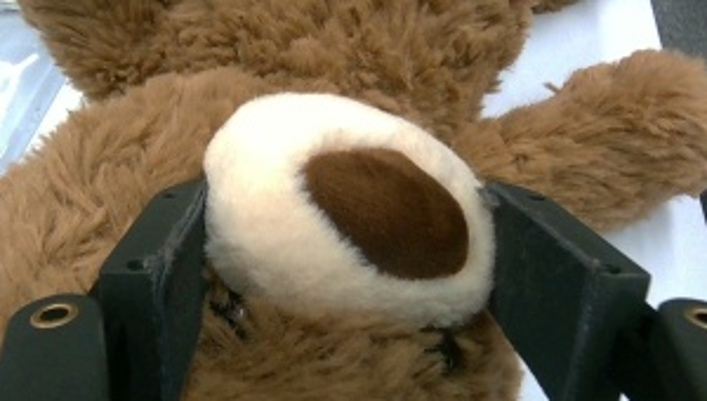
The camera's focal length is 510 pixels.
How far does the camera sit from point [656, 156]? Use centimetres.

Depth: 14.3 cm.

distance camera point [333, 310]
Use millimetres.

Depth: 90 mm.

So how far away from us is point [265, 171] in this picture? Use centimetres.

The depth is 9.1 cm.

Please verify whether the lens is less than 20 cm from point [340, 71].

Yes

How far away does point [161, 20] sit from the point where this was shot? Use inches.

Looks like 6.1 in.

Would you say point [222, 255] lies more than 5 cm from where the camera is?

Yes

